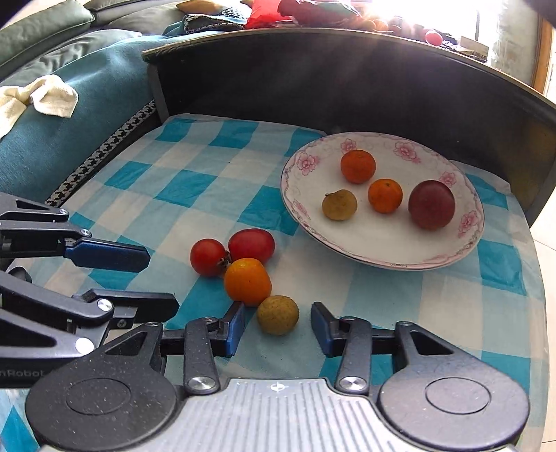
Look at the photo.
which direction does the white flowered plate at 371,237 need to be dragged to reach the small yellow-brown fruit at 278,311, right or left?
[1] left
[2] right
[1] left
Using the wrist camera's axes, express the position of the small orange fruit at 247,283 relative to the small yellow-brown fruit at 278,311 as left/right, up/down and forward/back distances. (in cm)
Left: 1.9 centimeters, up: 1.6 centimeters and forward: 0.9 centimeters.
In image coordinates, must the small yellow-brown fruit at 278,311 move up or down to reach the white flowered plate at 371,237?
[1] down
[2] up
[2] up
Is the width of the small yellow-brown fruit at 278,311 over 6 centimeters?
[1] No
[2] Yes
[1] No
